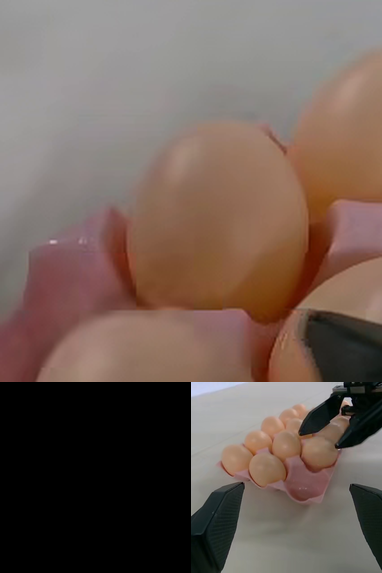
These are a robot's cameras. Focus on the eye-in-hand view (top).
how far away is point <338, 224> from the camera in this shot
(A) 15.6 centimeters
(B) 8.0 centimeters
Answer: (A)
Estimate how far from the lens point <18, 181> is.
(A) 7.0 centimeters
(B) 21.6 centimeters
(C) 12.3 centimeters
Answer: (B)
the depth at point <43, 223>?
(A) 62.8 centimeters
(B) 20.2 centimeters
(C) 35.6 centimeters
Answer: (B)
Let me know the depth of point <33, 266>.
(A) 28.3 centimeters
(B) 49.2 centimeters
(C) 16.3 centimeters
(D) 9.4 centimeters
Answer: (C)
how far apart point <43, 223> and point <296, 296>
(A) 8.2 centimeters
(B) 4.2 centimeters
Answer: (A)
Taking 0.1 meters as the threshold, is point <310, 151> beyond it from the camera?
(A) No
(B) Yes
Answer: (B)
